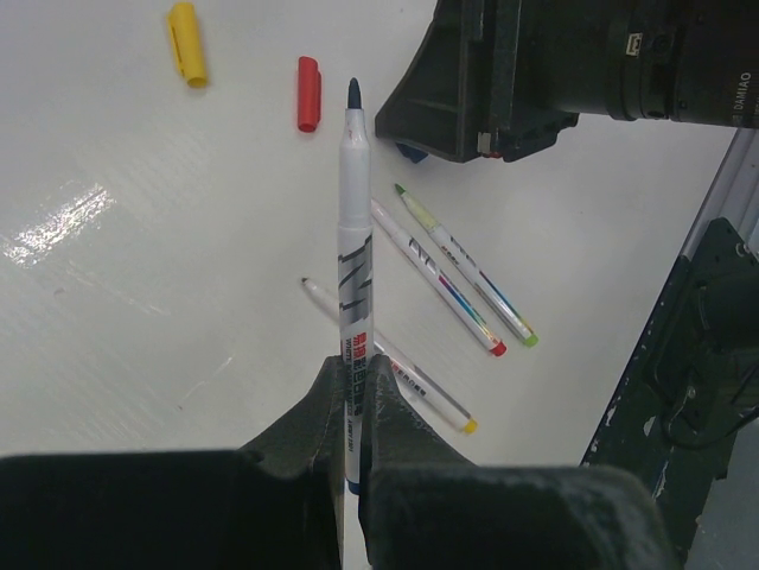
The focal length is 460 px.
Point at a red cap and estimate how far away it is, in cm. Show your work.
Pixel: (310, 77)
Edge pixels: (309, 57), (309, 132)
Span in the image = 132 - 57 = 75 px
Real span ≈ 4.4 cm
Depth = focal length × real span / span in the image = 460 × 4.4 / 75 = 27.0 cm
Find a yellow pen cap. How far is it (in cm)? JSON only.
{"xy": [183, 23], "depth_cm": 23.1}
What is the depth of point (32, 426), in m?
0.181
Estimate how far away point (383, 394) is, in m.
0.114
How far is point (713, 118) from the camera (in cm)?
16.3
